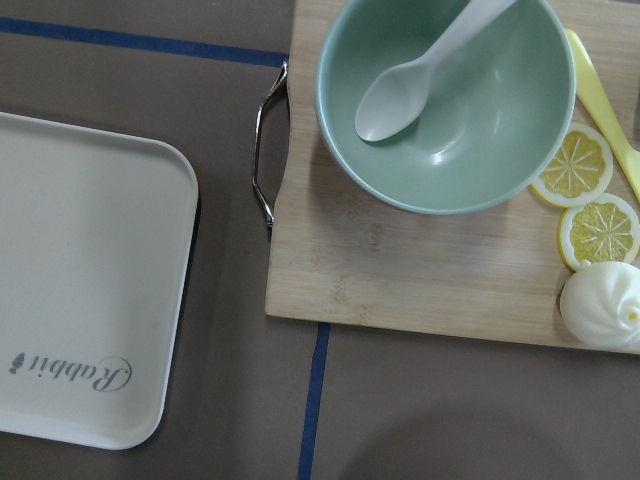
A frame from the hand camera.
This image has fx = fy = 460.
[request] How far away from the viewer does the wooden board seen at x=419, y=269 sit?
[reply] 12.9 inches
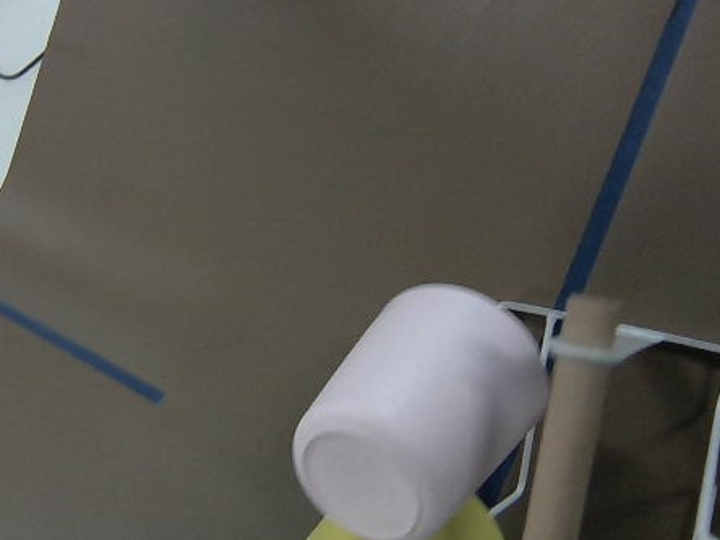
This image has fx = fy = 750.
[request] How far away from the viewer does the pink cup seen at x=415, y=415 sit?
[reply] 9.5 inches
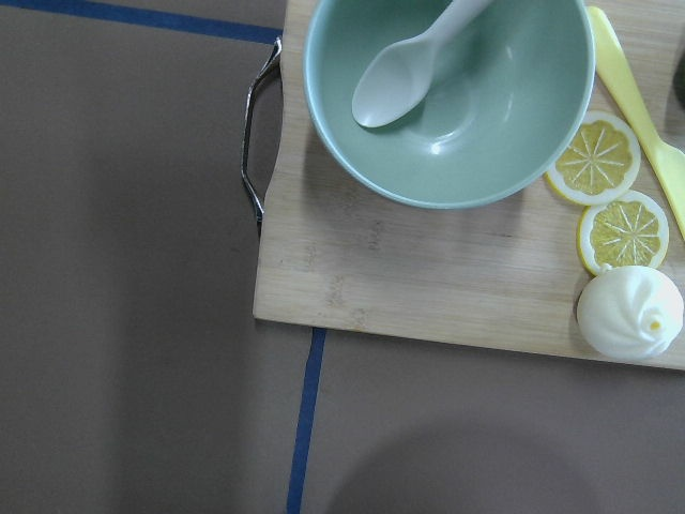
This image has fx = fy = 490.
[request] How far away from the viewer does the wooden cutting board seen at x=429, y=289 sit?
[reply] 12.4 inches
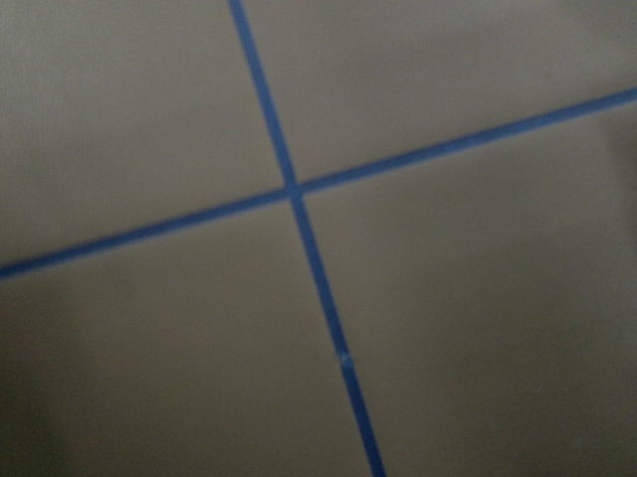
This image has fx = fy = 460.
[request] How far away from the viewer does the blurred tape cross seen at x=292, y=192 sit?
[reply] 13.1 inches
